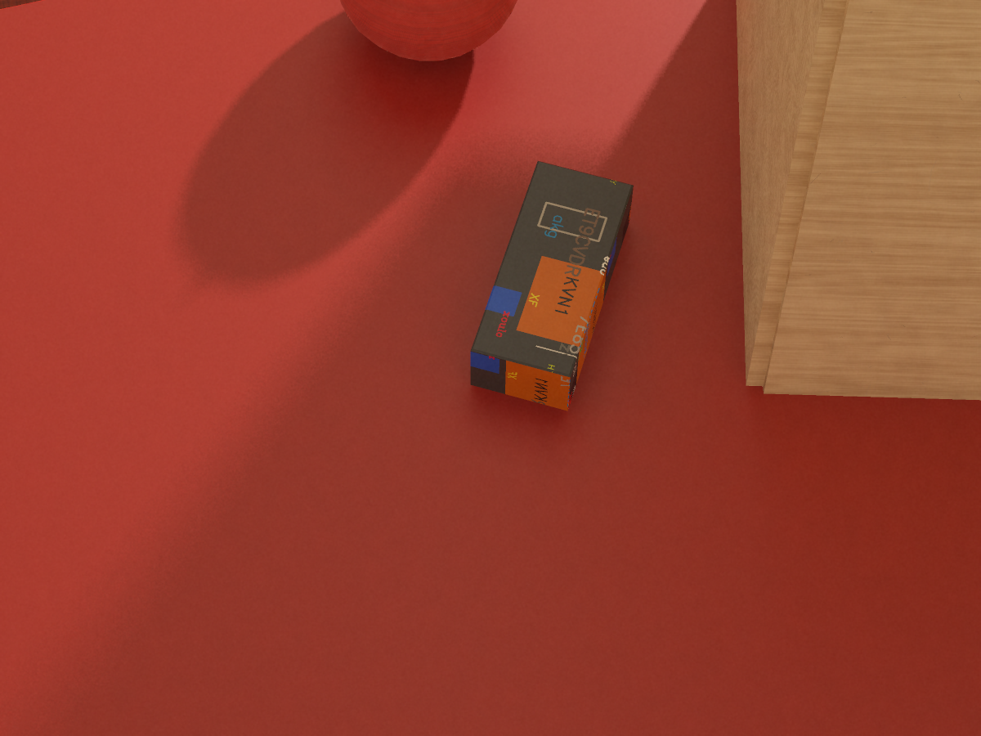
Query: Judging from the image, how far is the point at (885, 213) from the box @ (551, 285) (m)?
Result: 0.164 m
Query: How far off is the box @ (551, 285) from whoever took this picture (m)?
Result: 1.023 m
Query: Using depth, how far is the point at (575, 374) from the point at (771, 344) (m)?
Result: 0.080 m
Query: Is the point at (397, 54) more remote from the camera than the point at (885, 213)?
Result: Yes
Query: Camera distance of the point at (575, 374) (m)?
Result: 1.017 m
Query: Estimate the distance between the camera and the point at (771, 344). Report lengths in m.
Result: 1.005 m
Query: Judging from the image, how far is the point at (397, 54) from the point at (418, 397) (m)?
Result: 0.161 m
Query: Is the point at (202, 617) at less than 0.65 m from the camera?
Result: No
